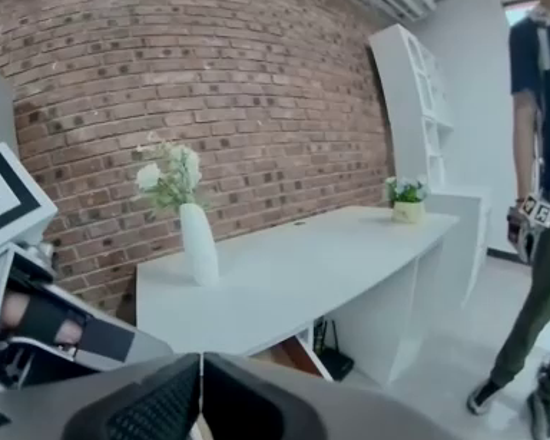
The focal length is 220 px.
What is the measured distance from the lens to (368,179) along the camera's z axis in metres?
1.543

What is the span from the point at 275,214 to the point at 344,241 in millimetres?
405

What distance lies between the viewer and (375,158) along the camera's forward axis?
5.205 ft

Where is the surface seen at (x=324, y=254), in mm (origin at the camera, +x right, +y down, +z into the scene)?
(147, 99, 657)

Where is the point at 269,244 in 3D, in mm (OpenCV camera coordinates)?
(-17, 88, 802)

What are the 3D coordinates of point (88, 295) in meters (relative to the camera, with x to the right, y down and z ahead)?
(-0.687, 0.286, 0.581)

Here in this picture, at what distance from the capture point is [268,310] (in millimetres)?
398

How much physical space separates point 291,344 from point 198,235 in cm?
35.9

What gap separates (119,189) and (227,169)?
1.457 ft

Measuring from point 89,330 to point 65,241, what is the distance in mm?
769

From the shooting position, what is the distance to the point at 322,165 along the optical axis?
1.249 meters

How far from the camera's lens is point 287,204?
111.1 centimetres

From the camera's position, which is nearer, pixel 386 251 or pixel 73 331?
pixel 73 331

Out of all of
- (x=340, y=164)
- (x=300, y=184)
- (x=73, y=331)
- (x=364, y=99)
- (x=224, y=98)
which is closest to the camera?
(x=73, y=331)

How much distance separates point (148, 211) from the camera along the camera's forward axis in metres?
0.714

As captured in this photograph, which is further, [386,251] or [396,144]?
[396,144]

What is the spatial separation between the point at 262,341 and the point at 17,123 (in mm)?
1017

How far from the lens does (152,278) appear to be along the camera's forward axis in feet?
1.828

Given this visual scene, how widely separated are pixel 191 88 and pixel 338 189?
3.166 ft

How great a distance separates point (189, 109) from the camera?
0.781 metres

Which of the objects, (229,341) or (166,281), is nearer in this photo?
(229,341)

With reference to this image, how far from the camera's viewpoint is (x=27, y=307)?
5.9 cm

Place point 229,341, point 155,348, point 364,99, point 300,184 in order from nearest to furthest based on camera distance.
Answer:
point 155,348 → point 229,341 → point 300,184 → point 364,99
